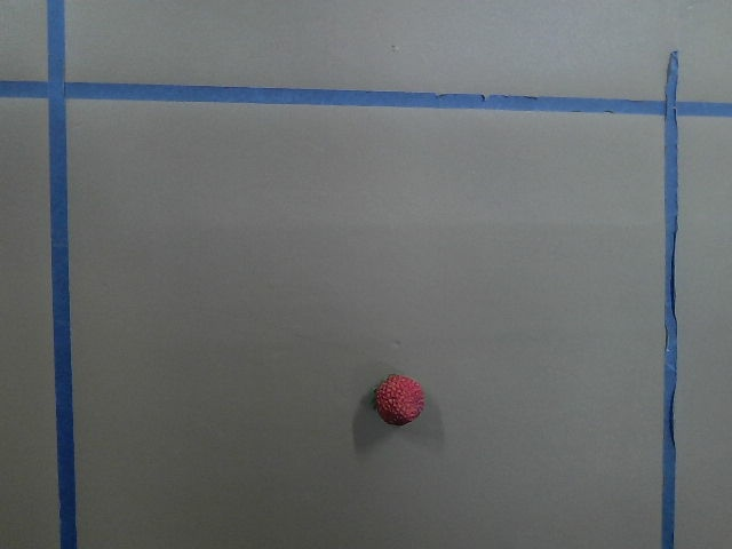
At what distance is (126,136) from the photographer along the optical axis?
0.322 metres

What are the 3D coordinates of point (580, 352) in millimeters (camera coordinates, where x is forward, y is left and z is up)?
(363, -146, -51)

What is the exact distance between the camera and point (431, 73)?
1.133 ft

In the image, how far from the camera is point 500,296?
35.5 centimetres

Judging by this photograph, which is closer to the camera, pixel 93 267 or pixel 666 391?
pixel 93 267

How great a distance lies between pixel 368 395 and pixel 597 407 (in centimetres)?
15.9

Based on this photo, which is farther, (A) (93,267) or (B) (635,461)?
(B) (635,461)

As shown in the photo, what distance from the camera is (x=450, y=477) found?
354 millimetres

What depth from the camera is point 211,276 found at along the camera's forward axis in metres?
0.331

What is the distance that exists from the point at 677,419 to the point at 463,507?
164 mm

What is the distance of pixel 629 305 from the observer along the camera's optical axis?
1.205 feet

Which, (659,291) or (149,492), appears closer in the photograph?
(149,492)

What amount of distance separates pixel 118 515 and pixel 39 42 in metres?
0.290

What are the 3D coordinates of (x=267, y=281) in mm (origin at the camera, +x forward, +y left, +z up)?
(335, 63, -3)

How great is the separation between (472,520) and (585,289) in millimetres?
173

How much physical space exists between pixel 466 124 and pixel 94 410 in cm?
29.5

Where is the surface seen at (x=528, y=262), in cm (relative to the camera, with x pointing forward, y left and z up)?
(35.7, -10.9, 1.0)

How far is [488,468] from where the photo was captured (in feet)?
1.172

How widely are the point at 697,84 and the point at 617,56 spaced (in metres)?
0.063

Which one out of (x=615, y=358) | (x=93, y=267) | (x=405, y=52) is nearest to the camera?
(x=93, y=267)

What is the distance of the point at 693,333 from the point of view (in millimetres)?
373

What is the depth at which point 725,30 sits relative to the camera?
1.218ft

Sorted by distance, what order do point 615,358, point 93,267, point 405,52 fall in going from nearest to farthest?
point 93,267 < point 405,52 < point 615,358
